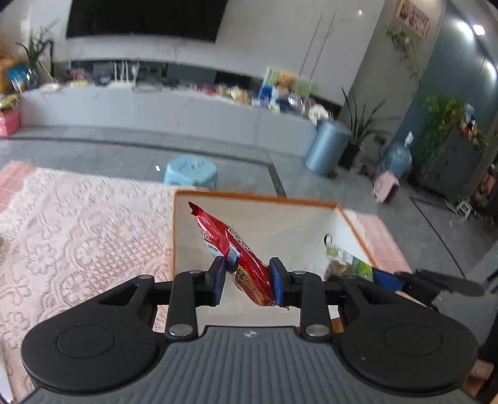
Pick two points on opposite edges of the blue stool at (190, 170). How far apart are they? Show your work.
Physical size ≈ 24.5 cm
Endpoints: (165, 168), (217, 174)
Size in pixels = sqrt((217 - 165)^2 + (174 - 168)^2) = 52 px
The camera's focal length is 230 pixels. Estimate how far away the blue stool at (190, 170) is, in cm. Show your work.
Depth = focal length * physical size / size in pixels = 230 * 24.5 / 52 = 108.4 cm
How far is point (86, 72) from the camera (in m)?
1.279
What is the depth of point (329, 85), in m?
1.690
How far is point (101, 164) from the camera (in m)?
1.129
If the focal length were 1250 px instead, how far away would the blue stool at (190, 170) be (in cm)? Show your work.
Depth = focal length * physical size / size in pixels = 1250 * 24.5 / 52 = 588.9 cm
